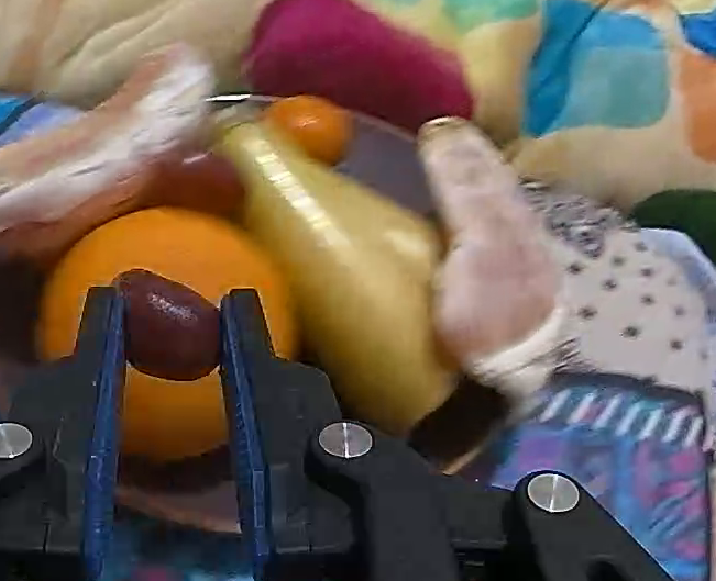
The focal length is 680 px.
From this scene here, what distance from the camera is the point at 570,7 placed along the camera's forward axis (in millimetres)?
494

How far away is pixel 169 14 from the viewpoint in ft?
1.411

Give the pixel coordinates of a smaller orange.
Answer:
(311, 129)

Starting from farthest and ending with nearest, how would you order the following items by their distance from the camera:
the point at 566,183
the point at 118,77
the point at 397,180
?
the point at 566,183 → the point at 118,77 → the point at 397,180

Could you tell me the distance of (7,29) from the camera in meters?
0.441

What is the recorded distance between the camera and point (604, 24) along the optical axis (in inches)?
19.82

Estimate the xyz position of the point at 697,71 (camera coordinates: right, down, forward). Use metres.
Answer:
(0.282, -0.151, 0.478)

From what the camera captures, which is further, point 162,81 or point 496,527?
point 162,81

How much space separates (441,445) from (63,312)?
0.111 meters

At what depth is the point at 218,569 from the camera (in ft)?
0.574

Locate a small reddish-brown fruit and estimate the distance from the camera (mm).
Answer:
(172, 326), 111 mm

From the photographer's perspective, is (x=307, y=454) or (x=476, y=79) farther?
(x=476, y=79)

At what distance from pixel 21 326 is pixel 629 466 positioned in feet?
0.680

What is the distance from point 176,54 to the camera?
207 millimetres

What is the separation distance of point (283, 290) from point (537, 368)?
2.88 inches

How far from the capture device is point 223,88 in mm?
429

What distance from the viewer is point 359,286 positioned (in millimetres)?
182

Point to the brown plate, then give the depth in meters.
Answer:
(388, 156), 0.283 meters

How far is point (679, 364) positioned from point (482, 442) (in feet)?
0.348

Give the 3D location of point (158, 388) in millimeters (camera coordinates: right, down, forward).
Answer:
(-45, 24, 153)

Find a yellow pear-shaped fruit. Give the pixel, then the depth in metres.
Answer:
[328, 255], 0.183 metres
